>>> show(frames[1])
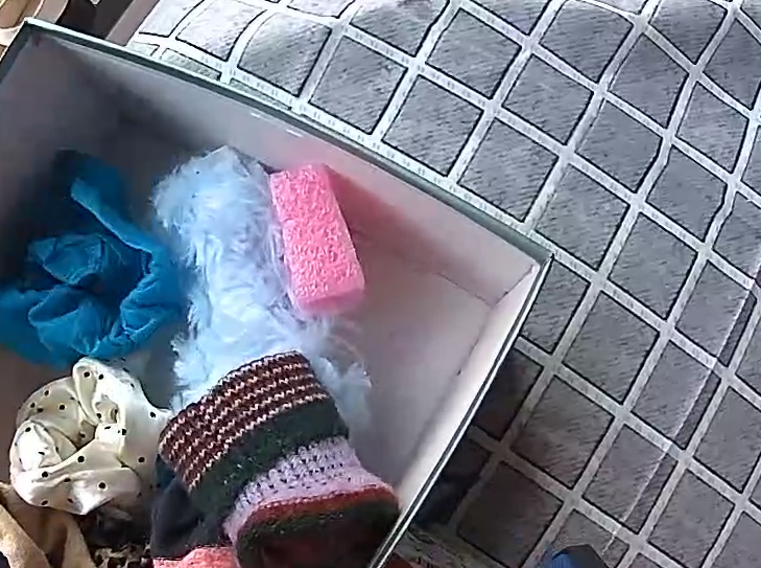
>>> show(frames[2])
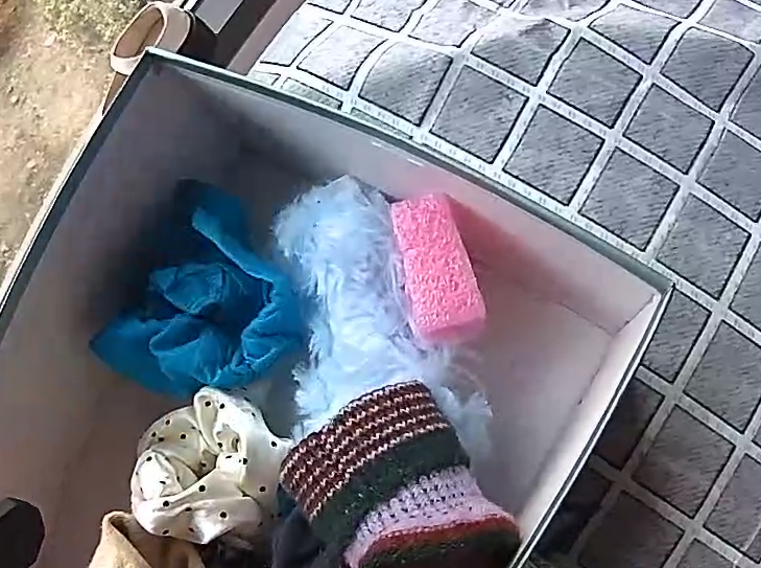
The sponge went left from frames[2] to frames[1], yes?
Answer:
yes
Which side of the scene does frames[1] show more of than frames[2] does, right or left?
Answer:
right
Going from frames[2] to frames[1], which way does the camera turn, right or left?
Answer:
right
